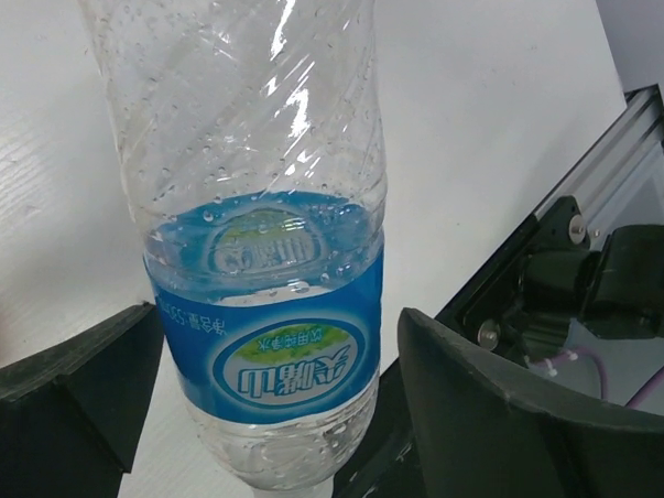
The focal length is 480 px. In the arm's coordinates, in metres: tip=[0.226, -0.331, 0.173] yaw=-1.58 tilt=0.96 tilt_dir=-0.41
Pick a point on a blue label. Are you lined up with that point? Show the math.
Blue label: pixel (278, 359)
Where the gripper would land if it went straight down: (277, 316)
Offset right in the image ≈ -0.011 m
Offset up in the image ≈ -0.008 m
Image right, in the arm's axes = (cos(yaw), sin(yaw)) = (cos(-1.58), sin(-1.58)) = (-0.009, -1.000)
Image up, in the arm's axes = (-sin(yaw), cos(yaw)) = (1.000, -0.009)
Move = offset right * image right + offset up * image up = -0.011 * (-0.009, -1.000) + (-0.008) * (1.000, -0.009) = (-0.008, 0.011) m
Goal = tip + move = (0.226, -0.331) + (-0.008, 0.011) = (0.218, -0.320) m
Distance to move = sqrt((-0.008)^2 + 0.011^2) = 0.014 m
Lined up (within 0.02 m)? 0.014 < 0.02, so yes
